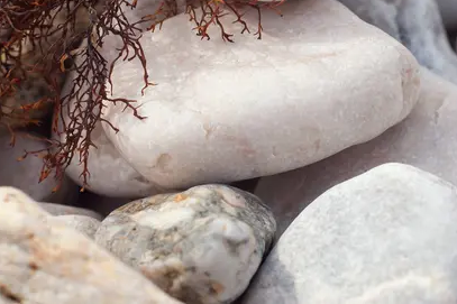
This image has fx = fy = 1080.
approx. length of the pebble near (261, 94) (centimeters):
7.0
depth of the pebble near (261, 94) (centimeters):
23.4
